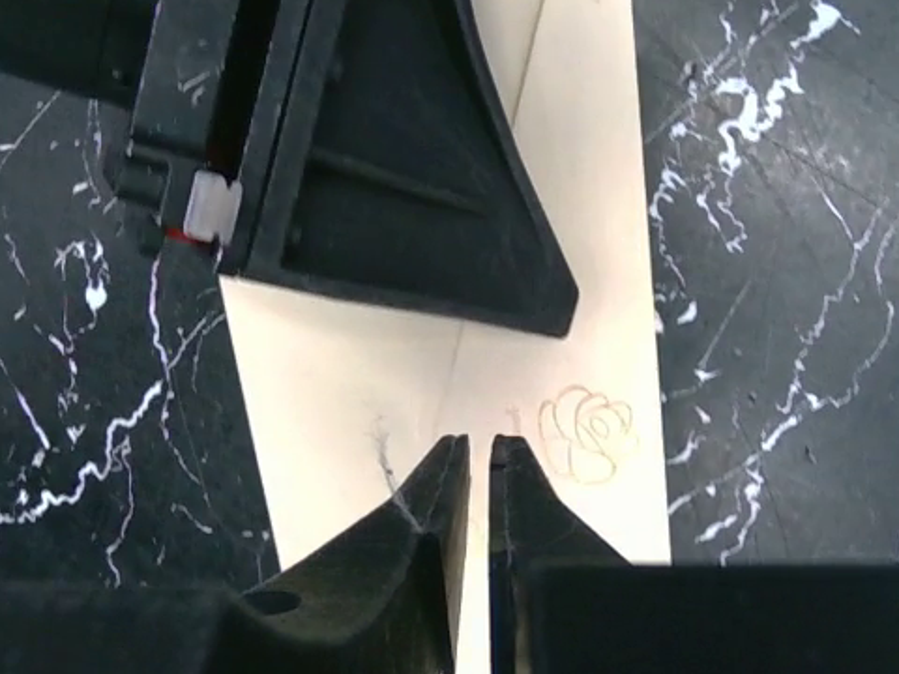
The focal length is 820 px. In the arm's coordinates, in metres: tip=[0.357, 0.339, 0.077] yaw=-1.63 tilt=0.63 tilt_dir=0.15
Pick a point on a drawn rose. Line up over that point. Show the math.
Drawn rose: at (587, 433)
Spot straight below the gripper: (520, 364)
Gap right in the picture ~ 0.017 m
Gap up in the picture ~ -0.018 m
Picture right, in the arm's axes = (cos(yaw), sin(yaw)) = (cos(-1.63), sin(-1.63)) = (-0.059, -0.998)
Picture up, in the arm's axes = (-sin(yaw), cos(yaw)) = (0.998, -0.059)
Move = gap right * picture right + gap up * picture up = 0.017 * (-0.059, -0.998) + (-0.018) * (0.998, -0.059) = (-0.019, -0.016) m
Goal = tip + move = (0.357, 0.339) + (-0.019, -0.016) = (0.338, 0.323) m
Distance to move = sqrt((-0.019)**2 + (-0.016)**2) = 0.025 m
Lined up before the move (within 0.02 m)? 0.025 >= 0.02, so no
